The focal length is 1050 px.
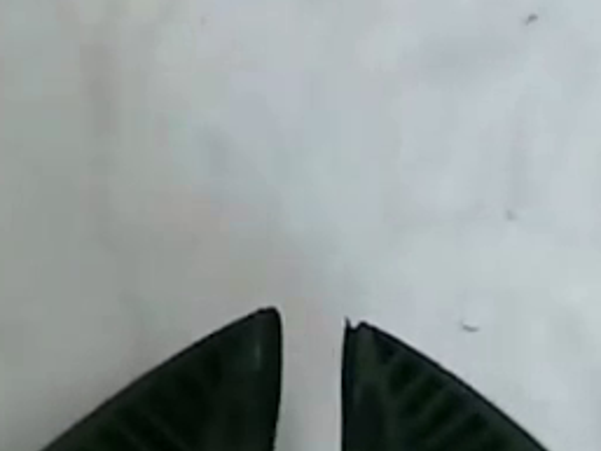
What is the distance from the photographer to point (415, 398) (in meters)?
0.120

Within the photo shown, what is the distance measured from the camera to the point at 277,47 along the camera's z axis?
0.521 feet

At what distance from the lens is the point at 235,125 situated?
0.518 ft

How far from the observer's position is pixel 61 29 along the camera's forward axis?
0.520 feet

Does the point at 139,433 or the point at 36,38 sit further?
the point at 36,38

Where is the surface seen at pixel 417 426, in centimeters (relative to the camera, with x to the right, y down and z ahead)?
(1.3, 2.2, 11.5)

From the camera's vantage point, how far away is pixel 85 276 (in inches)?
6.14

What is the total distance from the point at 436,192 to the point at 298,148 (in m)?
0.022

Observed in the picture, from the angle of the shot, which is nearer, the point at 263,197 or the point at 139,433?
the point at 139,433

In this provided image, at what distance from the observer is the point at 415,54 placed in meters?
0.159

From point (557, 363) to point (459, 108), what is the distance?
0.041 metres

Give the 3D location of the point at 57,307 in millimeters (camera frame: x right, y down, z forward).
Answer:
(-35, 12, 156)

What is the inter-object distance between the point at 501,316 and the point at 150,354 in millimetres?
52

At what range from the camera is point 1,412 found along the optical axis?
154mm

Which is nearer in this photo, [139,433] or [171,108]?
[139,433]

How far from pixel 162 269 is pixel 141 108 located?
2.4cm

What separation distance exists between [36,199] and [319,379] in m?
0.049

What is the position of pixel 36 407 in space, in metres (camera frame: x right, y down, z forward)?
(-0.038, 0.026, 0.155)

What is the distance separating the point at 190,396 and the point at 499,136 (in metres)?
0.066

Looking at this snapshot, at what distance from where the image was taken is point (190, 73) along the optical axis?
6.23 inches

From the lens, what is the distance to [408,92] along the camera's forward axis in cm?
15.9
